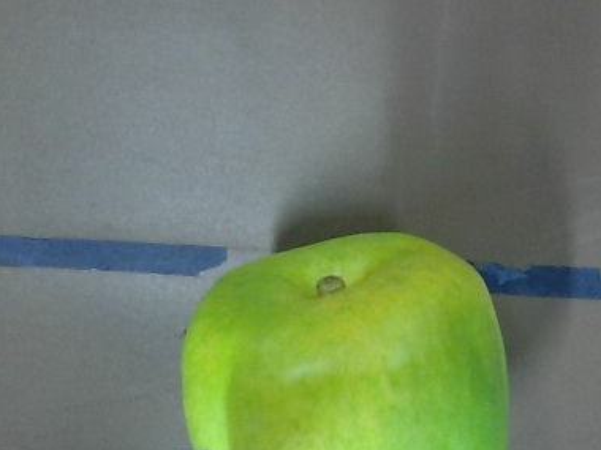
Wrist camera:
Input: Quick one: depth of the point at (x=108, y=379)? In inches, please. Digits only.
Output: 9.6
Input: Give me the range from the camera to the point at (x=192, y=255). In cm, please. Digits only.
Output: 22.5
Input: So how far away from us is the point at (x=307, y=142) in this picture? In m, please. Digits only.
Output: 0.208
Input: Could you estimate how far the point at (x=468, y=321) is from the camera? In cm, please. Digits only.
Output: 16.6
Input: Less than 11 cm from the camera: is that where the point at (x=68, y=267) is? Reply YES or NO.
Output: NO
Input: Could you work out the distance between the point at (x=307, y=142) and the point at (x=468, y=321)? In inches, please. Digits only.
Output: 2.8
